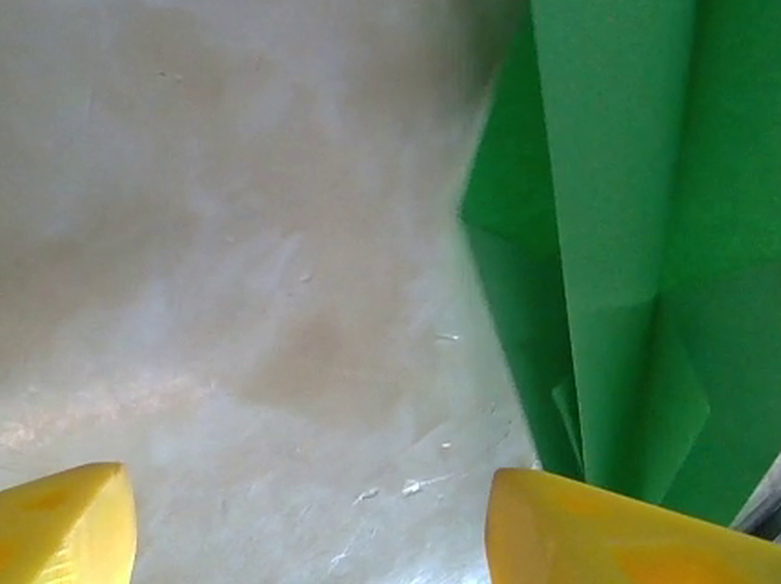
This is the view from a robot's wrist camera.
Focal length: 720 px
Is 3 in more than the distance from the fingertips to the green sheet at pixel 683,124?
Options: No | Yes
No
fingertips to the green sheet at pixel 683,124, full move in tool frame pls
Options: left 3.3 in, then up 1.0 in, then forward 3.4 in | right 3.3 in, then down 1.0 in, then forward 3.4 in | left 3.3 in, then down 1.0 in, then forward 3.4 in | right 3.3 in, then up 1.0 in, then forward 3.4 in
right 3.3 in, then up 1.0 in, then forward 3.4 in
